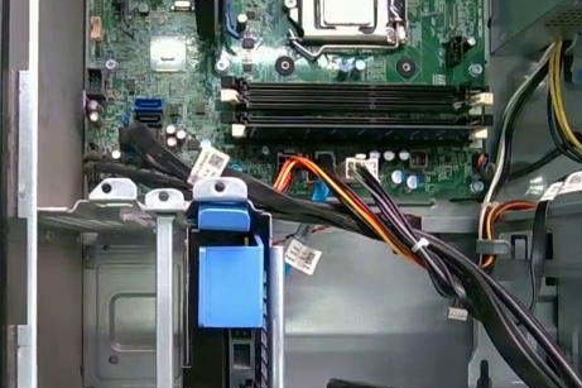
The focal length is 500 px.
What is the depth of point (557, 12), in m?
0.263
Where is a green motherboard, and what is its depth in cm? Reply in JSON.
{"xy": [148, 51], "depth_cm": 29.9}
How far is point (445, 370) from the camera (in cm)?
32.0
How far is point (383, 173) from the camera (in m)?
0.302
